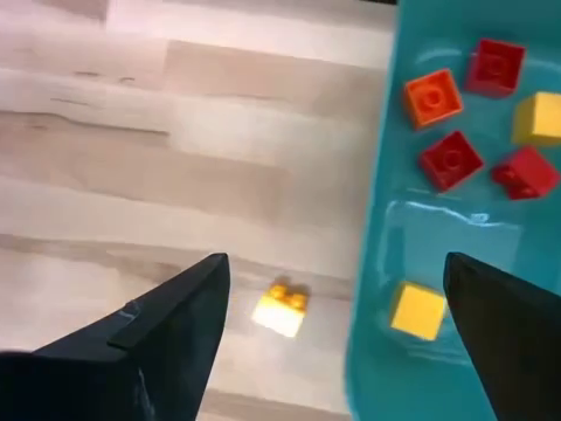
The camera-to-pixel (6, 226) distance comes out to thirty-two centimetres.
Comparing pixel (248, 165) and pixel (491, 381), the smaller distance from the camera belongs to pixel (491, 381).
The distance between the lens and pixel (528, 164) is twenty-four centimetres.
